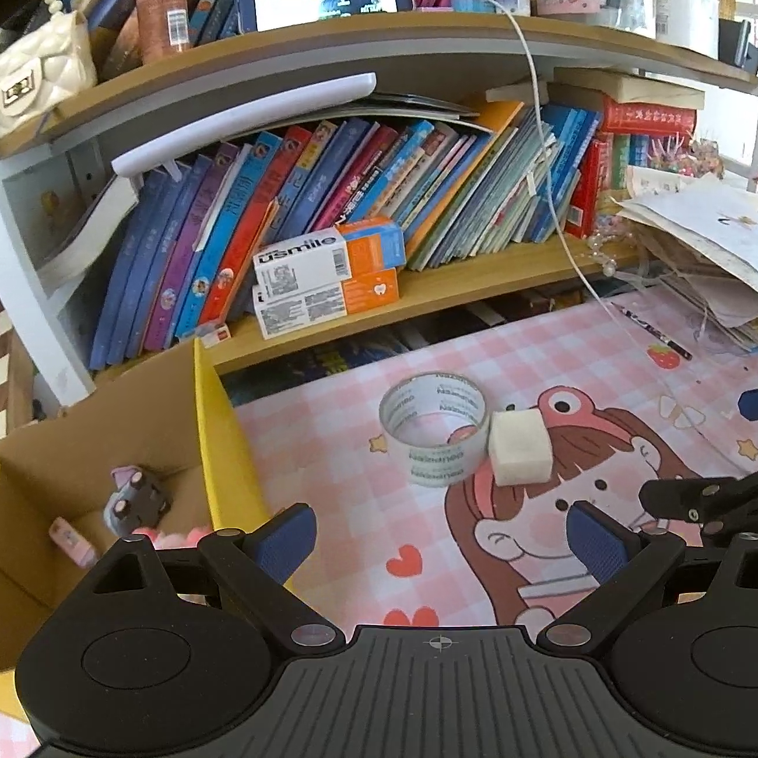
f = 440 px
Query: 7 cm wide hole, the block at (x=520, y=443) pass or not
(A) Yes
(B) No
Result: A
Query: Camera-to-tape roll at (x=420, y=396) range?
(A) 115.3 cm
(B) 64.8 cm
(C) 20.5 cm
(D) 36.4 cm
Result: D
Query: What's the distance to the yellow cardboard box at (x=164, y=417) from the camera position?
(A) 116.8 cm
(B) 74.2 cm
(C) 47.1 cm
(D) 29.9 cm
Result: D
Query: Estimate the true distance between the block at (x=520, y=443) and the tape roll at (x=420, y=396).
(A) 2.6 cm
(B) 5.1 cm
(C) 9.8 cm
Result: C
Query: How far off is the block at (x=520, y=443) from whoever took this picture?
(A) 31.4 cm
(B) 65.1 cm
(C) 135.1 cm
(D) 280.2 cm
Result: A
